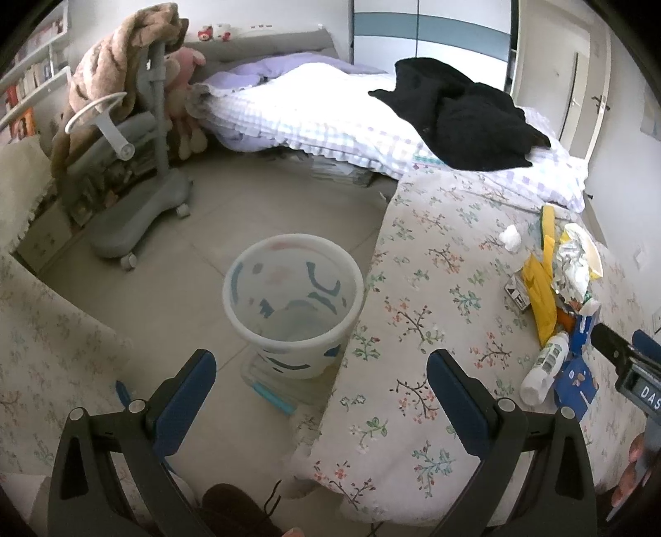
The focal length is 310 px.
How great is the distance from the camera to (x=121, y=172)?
40.29 inches

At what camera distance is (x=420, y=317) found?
0.277m

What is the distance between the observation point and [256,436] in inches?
17.73

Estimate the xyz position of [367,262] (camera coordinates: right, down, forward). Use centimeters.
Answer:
(13.3, -4.8, 76.2)

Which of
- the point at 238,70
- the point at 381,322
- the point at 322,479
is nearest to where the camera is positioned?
the point at 322,479

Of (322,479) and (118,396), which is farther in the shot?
(118,396)

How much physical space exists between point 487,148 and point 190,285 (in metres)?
0.857

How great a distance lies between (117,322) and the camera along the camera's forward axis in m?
0.609

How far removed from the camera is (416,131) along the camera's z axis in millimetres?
530

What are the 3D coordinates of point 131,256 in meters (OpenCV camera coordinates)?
(-0.689, -0.082, 0.734)

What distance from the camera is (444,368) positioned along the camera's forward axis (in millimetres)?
81

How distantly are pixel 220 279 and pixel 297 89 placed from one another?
0.753 m

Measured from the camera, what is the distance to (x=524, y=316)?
265 mm

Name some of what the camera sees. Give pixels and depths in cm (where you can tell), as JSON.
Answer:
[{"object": "bottle", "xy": [545, 364]}, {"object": "wastebasket", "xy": [293, 306], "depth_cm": 49.9}, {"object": "bed", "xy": [331, 116], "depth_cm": 66.1}, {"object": "black garment", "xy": [463, 116], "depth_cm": 44.9}, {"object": "tiled floor", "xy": [248, 207], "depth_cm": 95.4}, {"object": "grey wheeled chair", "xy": [136, 194], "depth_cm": 88.5}]

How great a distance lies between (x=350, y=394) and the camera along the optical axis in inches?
9.08

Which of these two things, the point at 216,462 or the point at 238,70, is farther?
the point at 238,70

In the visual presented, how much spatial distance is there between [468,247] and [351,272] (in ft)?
0.620

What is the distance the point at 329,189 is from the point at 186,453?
3.381 feet
